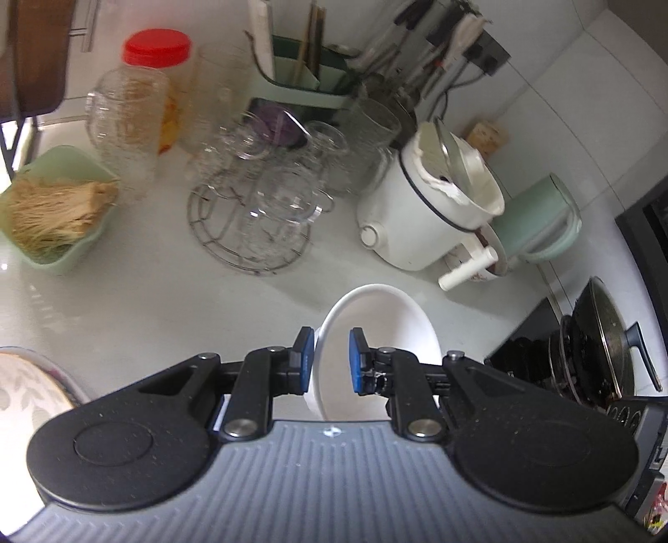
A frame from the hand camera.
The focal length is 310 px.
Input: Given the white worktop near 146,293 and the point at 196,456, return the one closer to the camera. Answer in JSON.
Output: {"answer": "point at 196,456"}
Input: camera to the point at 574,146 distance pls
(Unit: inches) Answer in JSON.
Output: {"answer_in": 26.7}
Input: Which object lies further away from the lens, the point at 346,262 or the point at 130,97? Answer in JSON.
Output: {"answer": "point at 346,262"}
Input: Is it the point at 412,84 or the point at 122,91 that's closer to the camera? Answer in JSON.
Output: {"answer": "point at 122,91"}
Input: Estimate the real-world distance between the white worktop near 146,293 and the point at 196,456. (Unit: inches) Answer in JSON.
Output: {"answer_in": 11.8}
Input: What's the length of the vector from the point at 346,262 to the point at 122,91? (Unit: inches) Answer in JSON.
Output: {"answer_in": 14.6}
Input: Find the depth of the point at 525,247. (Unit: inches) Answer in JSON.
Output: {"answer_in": 25.0}
